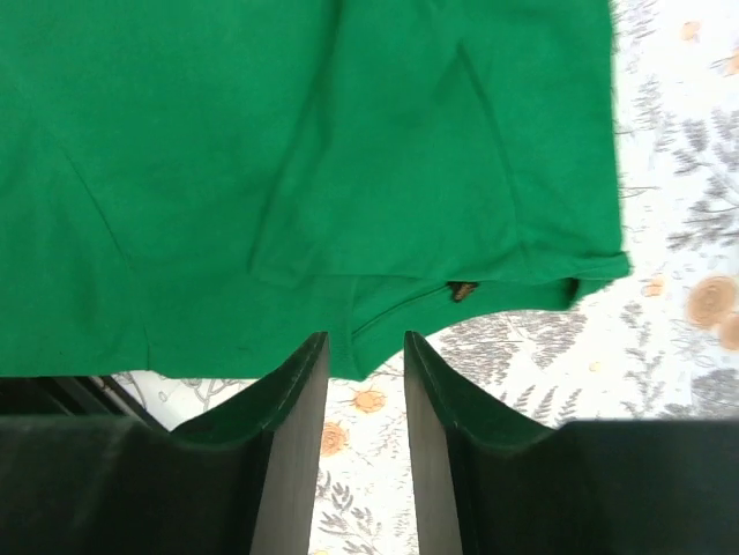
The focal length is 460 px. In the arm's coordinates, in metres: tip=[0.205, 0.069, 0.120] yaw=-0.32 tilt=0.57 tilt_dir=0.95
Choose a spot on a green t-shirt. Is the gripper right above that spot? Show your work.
Green t-shirt: at (239, 178)
Spot straight below the gripper: (332, 255)
Offset right in the image ≈ -0.045 m
Offset up in the image ≈ 0.042 m
Image right, in the arm's axes = (cos(yaw), sin(yaw)) = (cos(-0.32), sin(-0.32)) = (0.949, -0.315)
Image up, in the arm's axes = (-sin(yaw), cos(yaw)) = (0.315, 0.949)
Move = offset right * image right + offset up * image up = -0.045 * (0.949, -0.315) + 0.042 * (0.315, 0.949) = (-0.029, 0.054) m
New position = tip + move = (0.205, 0.069) + (-0.029, 0.054) = (0.176, 0.123) m
Distance to move = sqrt((-0.029)^2 + 0.054^2) = 0.061 m
Lined up (within 0.02 m)? 0.061 >= 0.02, so no
